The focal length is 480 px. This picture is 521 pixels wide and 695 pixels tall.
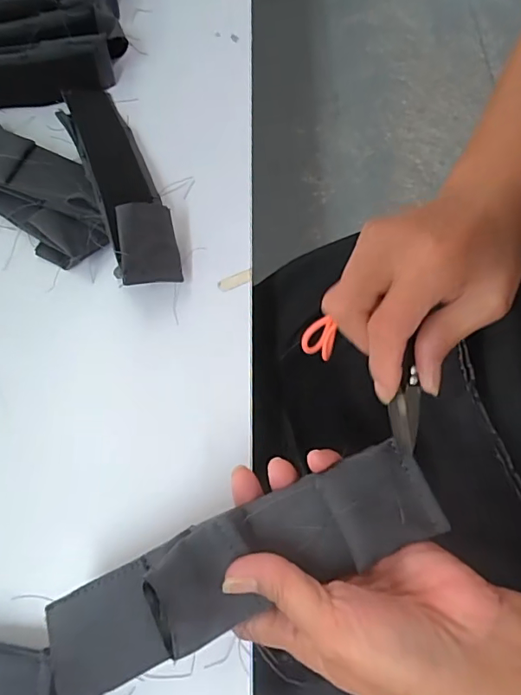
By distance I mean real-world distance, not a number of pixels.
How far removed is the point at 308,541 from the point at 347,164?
1.245 m

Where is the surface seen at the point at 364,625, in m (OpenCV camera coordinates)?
(0.039, 0.105, 0.207)

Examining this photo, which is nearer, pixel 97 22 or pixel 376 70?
pixel 97 22

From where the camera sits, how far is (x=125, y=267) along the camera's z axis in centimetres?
30.3

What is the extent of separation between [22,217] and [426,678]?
35.0cm

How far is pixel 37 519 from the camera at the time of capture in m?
0.306

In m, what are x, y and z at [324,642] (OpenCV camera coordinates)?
(0.024, 0.114, 0.210)

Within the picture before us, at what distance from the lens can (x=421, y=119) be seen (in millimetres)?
1374

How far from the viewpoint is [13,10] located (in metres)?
0.356

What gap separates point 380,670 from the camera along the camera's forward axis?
20.2cm

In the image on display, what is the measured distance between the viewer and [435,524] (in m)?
0.244

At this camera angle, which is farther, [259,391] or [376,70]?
[376,70]

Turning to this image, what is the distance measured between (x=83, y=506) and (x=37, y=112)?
0.322 metres

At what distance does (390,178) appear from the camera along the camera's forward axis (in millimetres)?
1320

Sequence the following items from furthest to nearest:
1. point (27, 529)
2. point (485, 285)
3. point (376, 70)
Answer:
point (376, 70) → point (27, 529) → point (485, 285)

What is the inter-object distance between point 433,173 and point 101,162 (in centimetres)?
122.0

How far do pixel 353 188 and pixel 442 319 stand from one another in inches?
45.74

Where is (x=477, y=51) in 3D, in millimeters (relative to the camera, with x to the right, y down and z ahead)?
(672, -932, 1445)

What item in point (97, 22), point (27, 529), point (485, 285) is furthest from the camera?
point (97, 22)

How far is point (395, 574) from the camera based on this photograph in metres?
0.239

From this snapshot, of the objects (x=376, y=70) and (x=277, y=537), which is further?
(x=376, y=70)

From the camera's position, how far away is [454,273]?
21.8cm

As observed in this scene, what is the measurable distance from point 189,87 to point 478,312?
32.4 centimetres
